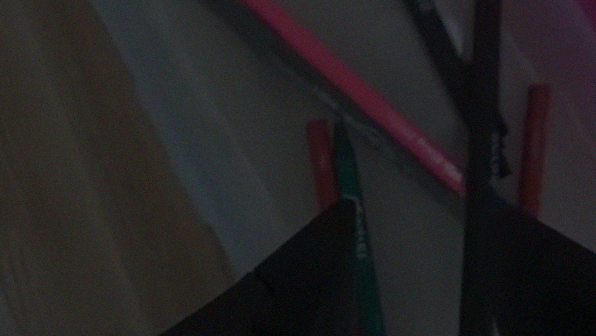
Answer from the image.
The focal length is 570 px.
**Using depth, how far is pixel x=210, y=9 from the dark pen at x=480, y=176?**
Approx. 116 millimetres

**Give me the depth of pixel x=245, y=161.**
Approx. 216 millimetres

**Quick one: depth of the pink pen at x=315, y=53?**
Approx. 202 millimetres

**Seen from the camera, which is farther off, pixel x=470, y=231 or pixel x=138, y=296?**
Pixel x=138, y=296

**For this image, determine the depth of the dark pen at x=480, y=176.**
Approx. 191 millimetres

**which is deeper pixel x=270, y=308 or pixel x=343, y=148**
Pixel x=343, y=148

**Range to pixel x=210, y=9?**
Approx. 216 millimetres

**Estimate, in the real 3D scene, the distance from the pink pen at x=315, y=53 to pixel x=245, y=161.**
Approx. 48 millimetres

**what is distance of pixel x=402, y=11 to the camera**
Approx. 208 millimetres

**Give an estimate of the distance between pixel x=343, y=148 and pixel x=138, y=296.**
Approx. 93 millimetres

